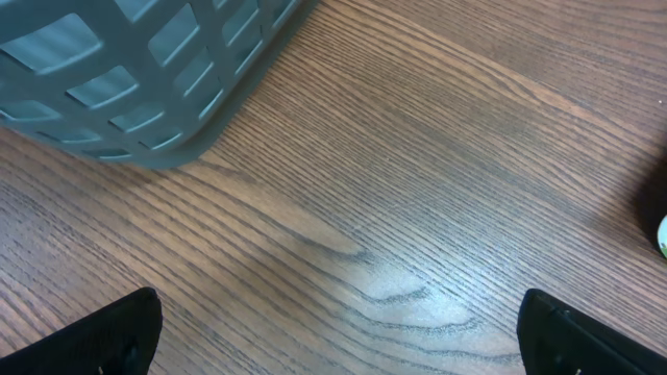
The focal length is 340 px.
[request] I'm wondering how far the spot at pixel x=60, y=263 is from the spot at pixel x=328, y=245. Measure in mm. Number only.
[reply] 154
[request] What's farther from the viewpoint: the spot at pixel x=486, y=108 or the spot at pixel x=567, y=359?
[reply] spot at pixel x=486, y=108
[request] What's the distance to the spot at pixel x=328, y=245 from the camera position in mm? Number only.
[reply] 195
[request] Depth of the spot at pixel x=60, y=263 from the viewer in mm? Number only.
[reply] 192
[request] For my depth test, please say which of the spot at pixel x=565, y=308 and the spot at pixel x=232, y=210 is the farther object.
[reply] spot at pixel x=232, y=210
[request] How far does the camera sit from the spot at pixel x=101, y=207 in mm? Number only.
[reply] 202
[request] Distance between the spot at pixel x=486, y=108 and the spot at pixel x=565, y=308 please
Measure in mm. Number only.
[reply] 175
